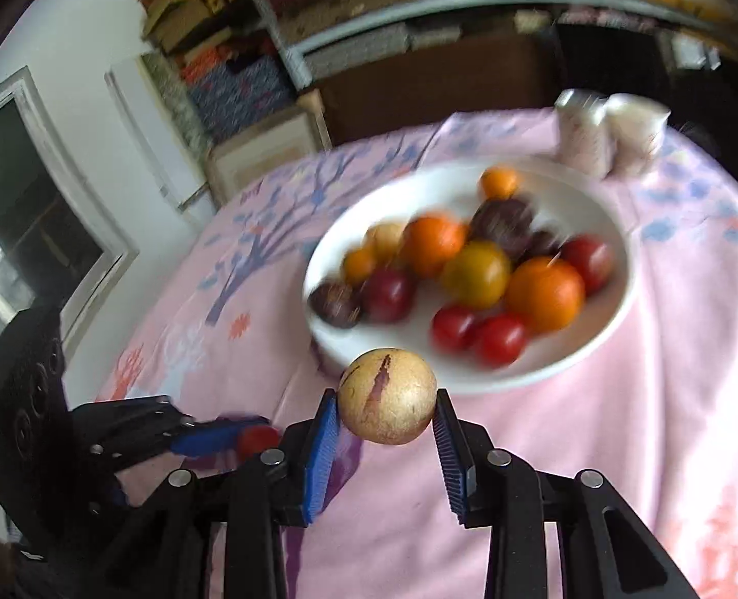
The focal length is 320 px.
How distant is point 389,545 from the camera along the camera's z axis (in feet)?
0.431

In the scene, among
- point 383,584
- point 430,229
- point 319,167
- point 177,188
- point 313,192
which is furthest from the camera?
point 177,188

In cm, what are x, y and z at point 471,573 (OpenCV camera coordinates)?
(4.8, 13.4, 10.6)

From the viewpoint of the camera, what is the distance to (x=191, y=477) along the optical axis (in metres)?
0.064

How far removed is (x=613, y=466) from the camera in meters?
0.110

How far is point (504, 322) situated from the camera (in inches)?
6.21

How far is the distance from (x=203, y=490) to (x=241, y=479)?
0.48 inches

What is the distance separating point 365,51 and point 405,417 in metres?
1.238

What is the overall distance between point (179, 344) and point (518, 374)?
0.362m

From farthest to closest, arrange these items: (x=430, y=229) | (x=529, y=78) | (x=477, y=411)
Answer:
(x=529, y=78) → (x=430, y=229) → (x=477, y=411)

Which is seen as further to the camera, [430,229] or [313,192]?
[313,192]

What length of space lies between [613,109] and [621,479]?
0.333 meters

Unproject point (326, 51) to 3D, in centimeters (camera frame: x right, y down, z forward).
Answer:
(-17.4, -94.2, 91.6)

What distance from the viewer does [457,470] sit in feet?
0.245

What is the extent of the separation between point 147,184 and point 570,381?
155.6 cm

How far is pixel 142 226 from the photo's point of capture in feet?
3.596

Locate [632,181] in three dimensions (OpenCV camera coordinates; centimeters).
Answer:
(28.3, -13.5, 23.8)

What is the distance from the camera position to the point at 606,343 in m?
0.158

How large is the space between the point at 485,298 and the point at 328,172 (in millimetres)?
426

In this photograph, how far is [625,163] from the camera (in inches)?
9.36

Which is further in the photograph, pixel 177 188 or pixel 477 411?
pixel 177 188

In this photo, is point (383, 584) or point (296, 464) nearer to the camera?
point (296, 464)

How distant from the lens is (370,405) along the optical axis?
0.101 metres
